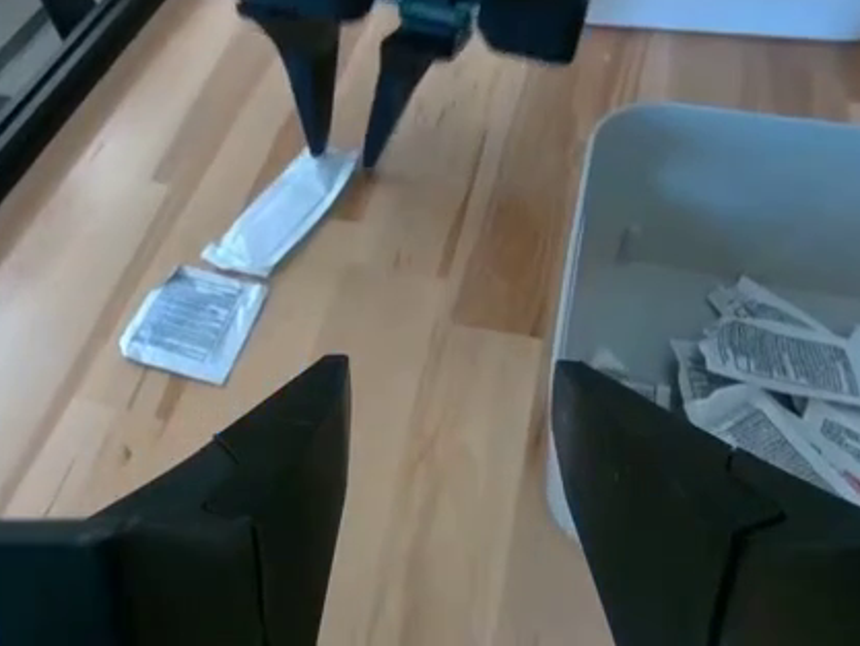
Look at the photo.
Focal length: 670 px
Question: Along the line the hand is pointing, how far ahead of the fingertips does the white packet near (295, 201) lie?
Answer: Approx. 218 millimetres.

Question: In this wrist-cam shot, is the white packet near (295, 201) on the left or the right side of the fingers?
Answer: Left for the white packet near (295, 201).

